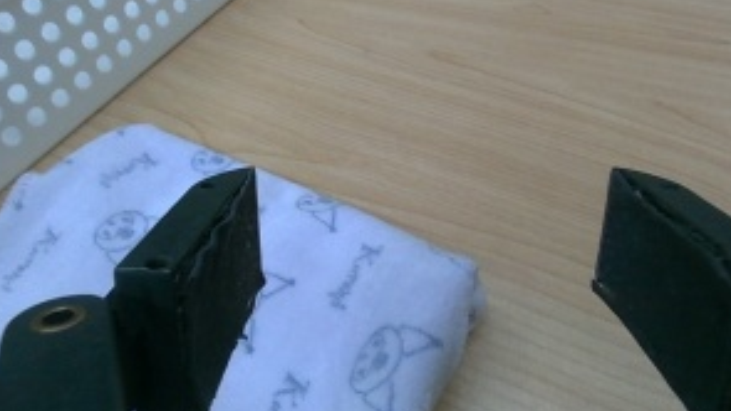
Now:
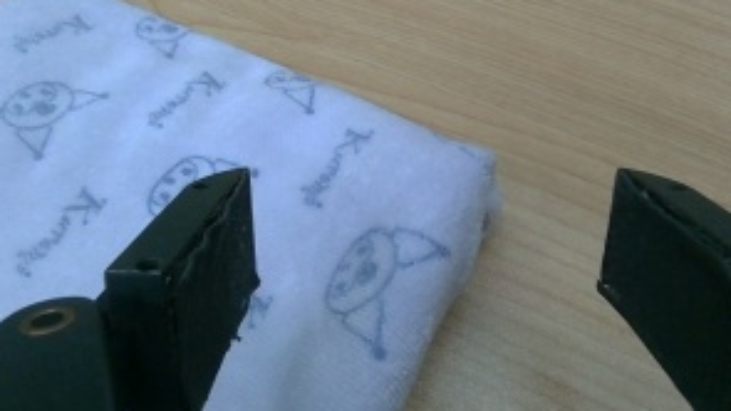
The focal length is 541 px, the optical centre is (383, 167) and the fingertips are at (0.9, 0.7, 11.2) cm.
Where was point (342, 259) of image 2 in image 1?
[361, 350]
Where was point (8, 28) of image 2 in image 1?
[95, 167]
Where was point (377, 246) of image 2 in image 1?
[388, 340]
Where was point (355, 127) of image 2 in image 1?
[368, 242]
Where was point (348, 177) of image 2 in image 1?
[364, 284]
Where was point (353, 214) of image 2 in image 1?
[368, 314]
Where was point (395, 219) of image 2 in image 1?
[400, 318]
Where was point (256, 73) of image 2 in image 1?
[288, 196]
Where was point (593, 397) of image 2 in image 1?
out of view
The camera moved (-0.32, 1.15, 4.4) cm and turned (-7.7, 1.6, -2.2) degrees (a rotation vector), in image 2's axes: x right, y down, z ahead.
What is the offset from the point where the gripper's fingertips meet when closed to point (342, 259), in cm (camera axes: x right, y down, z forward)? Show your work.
In image 1: (361, 350)
Lens distortion: small, but the parallax is too slight for a reliable depth
Estimated depth ≈ 12.1 cm
Right of the camera = (x − centre x) × depth / focal length = (342 − 383) × 12.1 / 541 = -0.9 cm
Down from the camera = (y − centre y) × depth / focal length = (259 − 167) × 12.1 / 541 = 2.1 cm
From the fingertips = (right, down, depth) − fingertips = (-0.9, 2.1, 12.1) − (0.9, 0.7, 11.2) = (-1.8, 1.4, 0.9) cm
Would the fingertips close on that exact spot? maybe
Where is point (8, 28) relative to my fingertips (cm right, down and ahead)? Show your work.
In image 1: (95, 167)
Lens distortion: small
Corrected for the turn = (95, 167) rotated by (7.7, -1.6, 2.2) degrees = (74, 82)
Shift in x = 74 − 8 = 66 px
Pixels from centre = 74 − 383 = -309 px
Depth = (focal length × move right − pixels from centre × move ahead) / shift = (541 × (-0.32) − (-309) × 4.4) / 66 = (-173.12 − (-1359.6)) / 66 = 1186.48 / 66 = 18.0 cm
Right of the camera = (x − centre x) × depth / focal length = (8 − 383) × 18.0 / 541 = -12.5 cm
Down from the camera = (y − centre y) × depth / focal length = (28 − 167) × 18.0 / 541 = -4.6 cm
From the fingertips = (right, down, depth) − fingertips = (-12.5, -4.6, 18.0) − (0.9, 0.7, 11.2) = (-13.4, -5.3, 6.8) cm
Would the fingertips close on that exact spot? no
